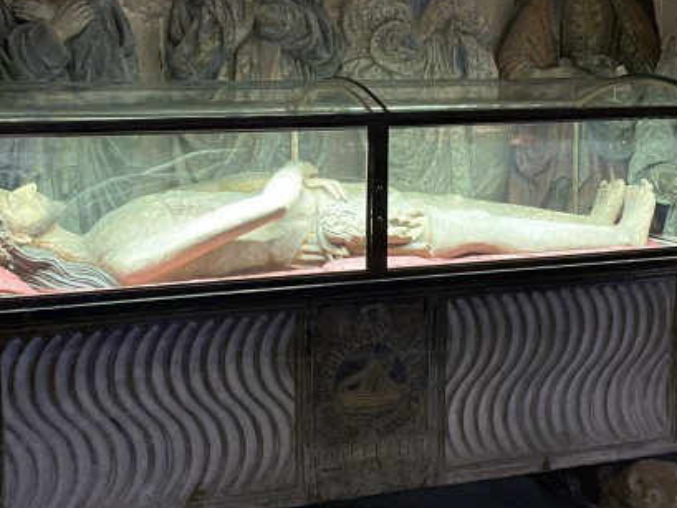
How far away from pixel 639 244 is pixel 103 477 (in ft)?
5.62

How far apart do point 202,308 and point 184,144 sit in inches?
16.7

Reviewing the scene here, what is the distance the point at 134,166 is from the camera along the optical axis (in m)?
2.66

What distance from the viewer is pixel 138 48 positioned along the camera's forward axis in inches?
162

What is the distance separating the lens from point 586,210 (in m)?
3.19

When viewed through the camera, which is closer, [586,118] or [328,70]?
[586,118]

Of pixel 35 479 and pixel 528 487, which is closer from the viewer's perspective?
pixel 35 479

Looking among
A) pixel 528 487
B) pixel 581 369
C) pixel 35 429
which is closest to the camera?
pixel 35 429

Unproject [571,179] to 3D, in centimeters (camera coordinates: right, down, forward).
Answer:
(68, -22, 315)

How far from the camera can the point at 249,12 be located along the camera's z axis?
3.92 metres

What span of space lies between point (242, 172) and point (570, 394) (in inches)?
50.9

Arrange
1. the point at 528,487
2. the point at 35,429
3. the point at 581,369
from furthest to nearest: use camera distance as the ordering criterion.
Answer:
the point at 528,487 → the point at 581,369 → the point at 35,429

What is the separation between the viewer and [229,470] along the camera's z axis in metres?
2.98

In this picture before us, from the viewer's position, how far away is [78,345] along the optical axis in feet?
8.98

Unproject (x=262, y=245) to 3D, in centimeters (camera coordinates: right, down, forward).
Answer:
(-20, -2, 281)

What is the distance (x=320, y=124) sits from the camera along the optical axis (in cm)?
272

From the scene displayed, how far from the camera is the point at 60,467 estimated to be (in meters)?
2.80

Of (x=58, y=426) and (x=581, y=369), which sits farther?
(x=581, y=369)

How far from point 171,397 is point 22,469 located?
1.38ft

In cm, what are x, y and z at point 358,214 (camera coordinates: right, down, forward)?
(5, -11, 288)

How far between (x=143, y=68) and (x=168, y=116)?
1612 millimetres

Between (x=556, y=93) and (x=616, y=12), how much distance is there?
4.52 feet

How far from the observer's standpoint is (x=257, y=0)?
393cm
